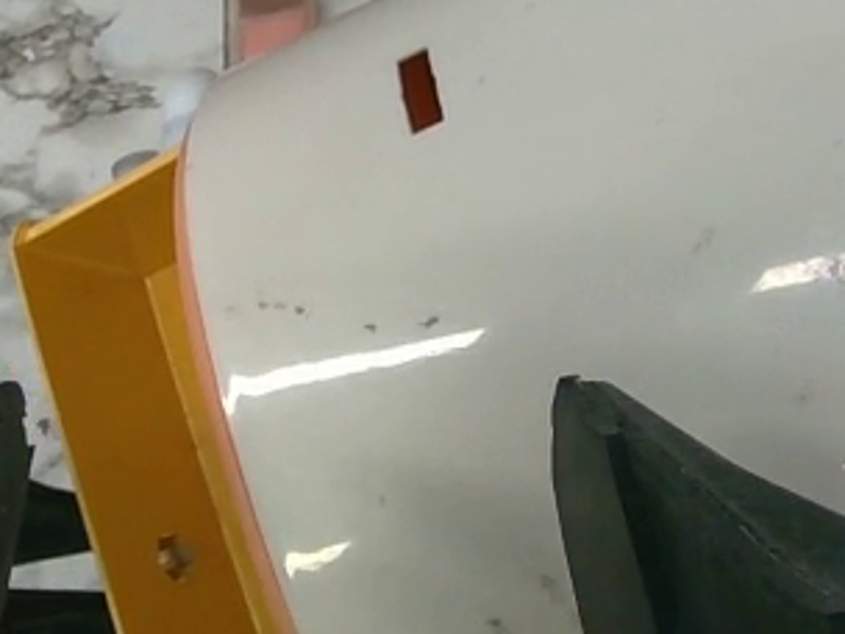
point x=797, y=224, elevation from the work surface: 0.252m
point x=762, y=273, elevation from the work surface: 0.252m
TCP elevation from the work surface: 0.307m
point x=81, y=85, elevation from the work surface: 0.000m
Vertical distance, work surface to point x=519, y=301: 0.253m
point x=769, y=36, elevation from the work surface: 0.247m
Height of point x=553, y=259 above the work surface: 0.252m
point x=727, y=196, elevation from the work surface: 0.251m
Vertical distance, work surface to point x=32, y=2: 0.000m
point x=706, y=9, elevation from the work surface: 0.244m
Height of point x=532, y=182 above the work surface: 0.250m
